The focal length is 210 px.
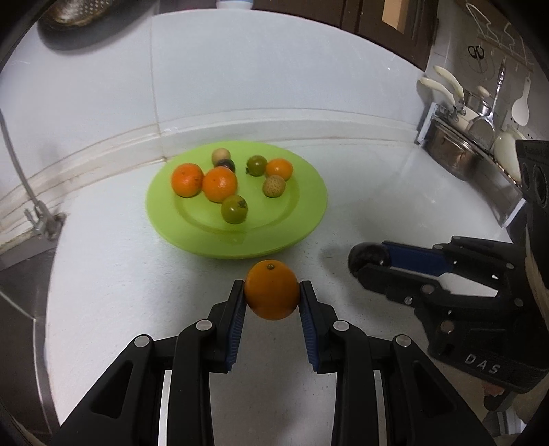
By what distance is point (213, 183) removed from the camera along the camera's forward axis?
21.2cm

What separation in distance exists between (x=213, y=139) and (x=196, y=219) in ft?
0.571

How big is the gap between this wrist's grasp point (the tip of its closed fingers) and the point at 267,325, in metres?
0.046

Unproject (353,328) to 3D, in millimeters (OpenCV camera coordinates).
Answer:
(33, 38, 74)

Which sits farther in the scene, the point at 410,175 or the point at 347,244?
the point at 410,175

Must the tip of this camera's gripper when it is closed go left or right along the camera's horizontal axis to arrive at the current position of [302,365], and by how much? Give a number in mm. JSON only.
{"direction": "right", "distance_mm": 24}

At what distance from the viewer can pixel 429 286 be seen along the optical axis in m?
0.087

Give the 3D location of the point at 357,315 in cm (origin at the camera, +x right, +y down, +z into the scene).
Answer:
(7.6, 7.3, 16.6)

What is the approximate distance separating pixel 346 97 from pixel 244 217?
0.354 meters

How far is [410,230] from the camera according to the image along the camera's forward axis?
0.810ft

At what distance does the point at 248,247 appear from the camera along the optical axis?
0.184 metres

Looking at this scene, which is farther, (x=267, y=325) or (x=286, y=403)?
(x=267, y=325)

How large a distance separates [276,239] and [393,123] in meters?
0.513

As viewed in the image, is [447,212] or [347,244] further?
[447,212]

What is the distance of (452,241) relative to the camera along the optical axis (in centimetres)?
12.0

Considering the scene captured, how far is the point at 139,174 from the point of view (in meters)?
0.272

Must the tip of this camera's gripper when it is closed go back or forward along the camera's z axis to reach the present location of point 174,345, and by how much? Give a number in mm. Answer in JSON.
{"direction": "back", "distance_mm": 61}

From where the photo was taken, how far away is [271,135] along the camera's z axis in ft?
1.153

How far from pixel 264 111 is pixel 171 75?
0.172 metres

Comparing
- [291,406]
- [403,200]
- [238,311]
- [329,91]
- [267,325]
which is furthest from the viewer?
[329,91]

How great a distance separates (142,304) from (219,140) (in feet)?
0.905

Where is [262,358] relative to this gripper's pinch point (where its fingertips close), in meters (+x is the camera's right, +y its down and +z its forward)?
(-0.007, 0.059, 0.007)

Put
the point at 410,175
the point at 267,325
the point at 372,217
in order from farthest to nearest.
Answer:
the point at 410,175
the point at 372,217
the point at 267,325

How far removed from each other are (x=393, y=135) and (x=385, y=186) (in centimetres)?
28.9

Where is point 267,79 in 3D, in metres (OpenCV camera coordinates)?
(-0.007, -0.251, 0.277)

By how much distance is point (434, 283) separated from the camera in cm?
8.8

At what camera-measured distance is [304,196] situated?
0.801 ft
